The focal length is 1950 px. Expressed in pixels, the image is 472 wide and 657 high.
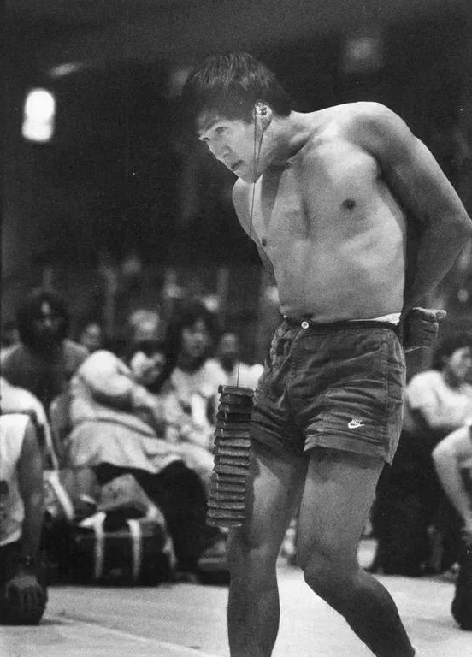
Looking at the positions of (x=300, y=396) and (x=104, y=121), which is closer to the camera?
(x=300, y=396)

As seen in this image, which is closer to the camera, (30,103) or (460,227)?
(460,227)

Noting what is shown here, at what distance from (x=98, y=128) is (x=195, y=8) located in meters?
0.43

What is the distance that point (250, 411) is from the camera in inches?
171

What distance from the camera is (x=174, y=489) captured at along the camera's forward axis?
18.5 feet

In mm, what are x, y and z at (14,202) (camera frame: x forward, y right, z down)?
(5410, -615, -350)

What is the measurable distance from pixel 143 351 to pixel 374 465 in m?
1.44

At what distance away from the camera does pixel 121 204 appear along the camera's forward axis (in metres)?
5.15

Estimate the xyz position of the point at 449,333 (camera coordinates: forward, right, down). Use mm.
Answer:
(5167, 565, 12)

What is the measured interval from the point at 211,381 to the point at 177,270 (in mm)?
423

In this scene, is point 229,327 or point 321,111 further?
point 229,327

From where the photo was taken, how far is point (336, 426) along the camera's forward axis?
413 centimetres

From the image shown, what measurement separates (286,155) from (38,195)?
4.02 feet

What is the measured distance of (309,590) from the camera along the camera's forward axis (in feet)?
16.0

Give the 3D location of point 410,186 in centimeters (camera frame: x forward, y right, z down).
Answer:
(425, 38, -31)

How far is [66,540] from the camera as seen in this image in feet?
18.5

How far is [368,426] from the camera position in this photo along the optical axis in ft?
13.6

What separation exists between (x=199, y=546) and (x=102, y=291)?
2.59ft

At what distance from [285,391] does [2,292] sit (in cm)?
147

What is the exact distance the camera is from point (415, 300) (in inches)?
174

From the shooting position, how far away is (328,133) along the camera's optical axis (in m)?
4.25
